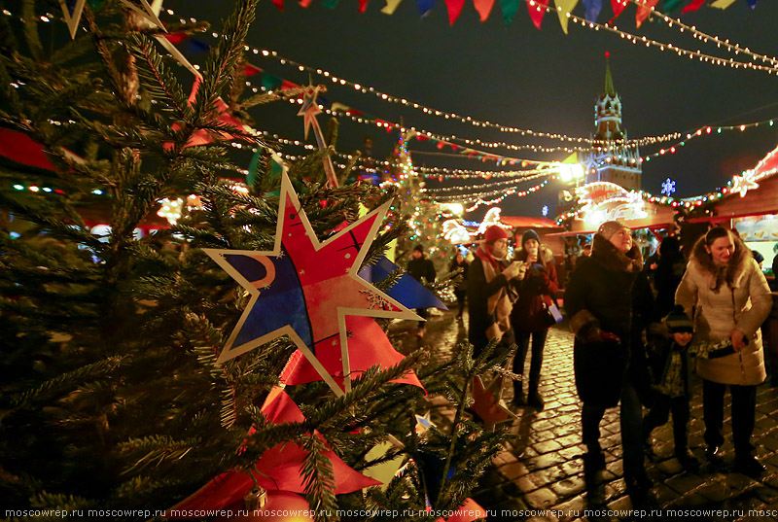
Prompt: how long is the person wearing scarf at pixel <611, 349> actually, not in the image
Response: 1.81 m

Prompt: 0.75 m: is the person wearing scarf at pixel <611, 349> wider than that?
Response: no

Prompt: distance from the woman holding phone at pixel <532, 314> to the person wearing scarf at pixel <611, 349>?
Response: 1.27 m

Prompt: Length of the woman in white fur coat at pixel <735, 320>?
Response: 1.59 m

Prompt: how long the woman holding phone at pixel <532, 314> is?
Response: 1.58 m

Prompt: I'd like the distance from the camera to the woman in white fur coat at pixel <735, 320>.
Response: 2.85 m

